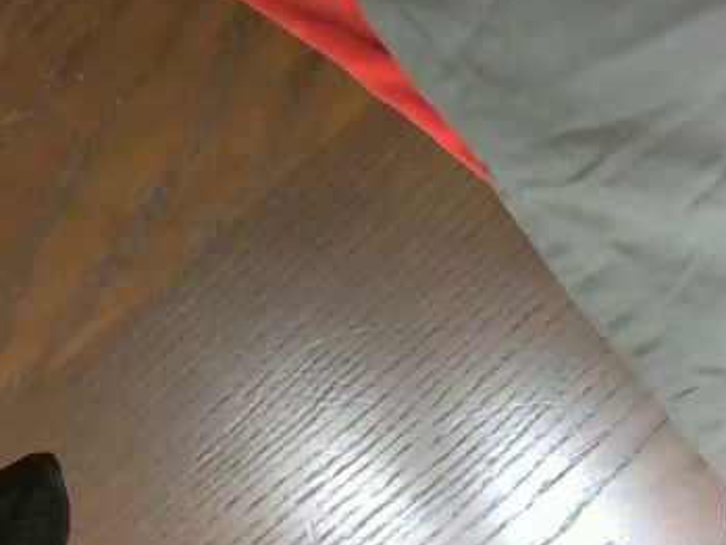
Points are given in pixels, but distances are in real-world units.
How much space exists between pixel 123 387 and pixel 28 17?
0.381 ft

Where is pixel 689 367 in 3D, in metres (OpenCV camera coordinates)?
(0.110, 0.032, 0.223)

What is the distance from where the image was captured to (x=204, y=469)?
0.234m

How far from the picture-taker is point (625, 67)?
0.187m

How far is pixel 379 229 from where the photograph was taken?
0.213m

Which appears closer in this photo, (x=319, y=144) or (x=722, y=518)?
(x=319, y=144)

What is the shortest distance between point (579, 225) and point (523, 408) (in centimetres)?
6.7

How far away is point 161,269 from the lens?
0.215m

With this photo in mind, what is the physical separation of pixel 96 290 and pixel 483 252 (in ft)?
0.404

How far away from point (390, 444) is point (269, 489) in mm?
45

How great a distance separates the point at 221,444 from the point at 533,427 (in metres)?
0.107

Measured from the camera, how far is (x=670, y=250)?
0.208m

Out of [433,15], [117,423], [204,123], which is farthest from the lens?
[117,423]

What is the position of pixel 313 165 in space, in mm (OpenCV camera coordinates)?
(-15, -33, 208)

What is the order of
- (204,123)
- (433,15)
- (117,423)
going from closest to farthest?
(433,15) < (204,123) < (117,423)

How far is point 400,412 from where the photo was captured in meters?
0.230

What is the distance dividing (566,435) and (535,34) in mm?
135

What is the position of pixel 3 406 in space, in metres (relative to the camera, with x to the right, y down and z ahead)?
(-0.118, 0.044, 0.226)

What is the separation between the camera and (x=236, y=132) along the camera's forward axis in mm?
205

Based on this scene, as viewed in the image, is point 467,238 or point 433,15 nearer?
point 433,15

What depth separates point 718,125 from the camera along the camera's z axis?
192 mm

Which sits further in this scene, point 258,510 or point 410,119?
point 258,510

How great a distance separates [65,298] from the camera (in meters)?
0.217
